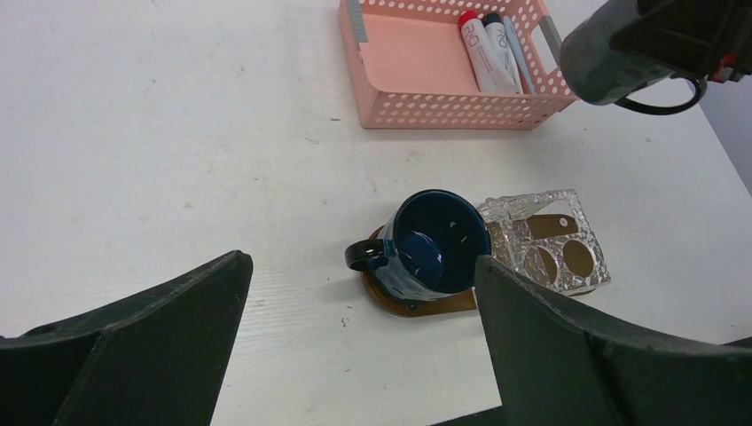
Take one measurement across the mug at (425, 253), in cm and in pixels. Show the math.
Actual size: about 10.8 cm
Edge pixels: (383, 289), (477, 211)
Size in pixels = sqrt((477 - 383)^2 + (289 - 211)^2) = 122 px
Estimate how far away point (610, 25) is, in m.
0.325
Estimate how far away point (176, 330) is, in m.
0.095
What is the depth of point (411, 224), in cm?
37.2
